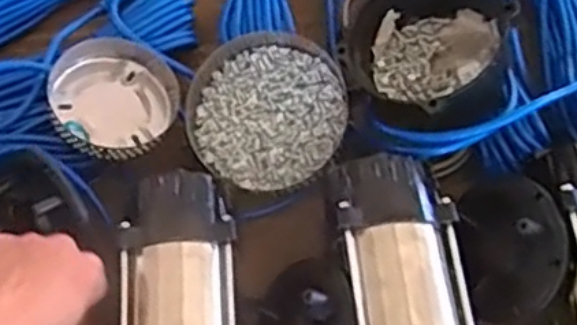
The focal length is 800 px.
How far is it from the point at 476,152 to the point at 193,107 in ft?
0.793

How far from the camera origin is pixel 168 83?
695 mm

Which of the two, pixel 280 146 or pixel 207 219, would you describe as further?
pixel 280 146

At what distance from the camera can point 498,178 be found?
0.639m

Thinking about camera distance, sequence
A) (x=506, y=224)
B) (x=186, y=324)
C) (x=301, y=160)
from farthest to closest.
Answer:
(x=301, y=160) > (x=506, y=224) > (x=186, y=324)

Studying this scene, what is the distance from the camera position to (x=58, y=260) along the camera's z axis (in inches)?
20.94

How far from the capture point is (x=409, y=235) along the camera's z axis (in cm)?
57.1

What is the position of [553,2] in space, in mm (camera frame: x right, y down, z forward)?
(240, -146, 725)

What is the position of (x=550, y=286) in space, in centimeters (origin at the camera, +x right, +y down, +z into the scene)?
(18.3, 8.6, 57.2)

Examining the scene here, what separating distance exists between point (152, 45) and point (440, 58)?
25.8 centimetres

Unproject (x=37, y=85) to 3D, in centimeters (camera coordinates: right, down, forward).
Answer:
(-22.1, -6.8, 69.5)

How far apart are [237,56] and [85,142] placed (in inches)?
6.06

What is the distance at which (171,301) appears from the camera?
55.2cm

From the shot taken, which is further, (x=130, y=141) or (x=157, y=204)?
(x=130, y=141)

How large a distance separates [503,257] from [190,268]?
228 mm

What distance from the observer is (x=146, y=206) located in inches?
23.13

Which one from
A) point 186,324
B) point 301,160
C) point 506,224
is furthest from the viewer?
point 301,160

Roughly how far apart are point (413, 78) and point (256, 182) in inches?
6.25

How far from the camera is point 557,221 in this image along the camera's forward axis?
0.583 meters

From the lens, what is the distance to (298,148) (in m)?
0.677

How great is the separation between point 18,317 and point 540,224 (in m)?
0.361

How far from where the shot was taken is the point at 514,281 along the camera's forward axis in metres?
0.586
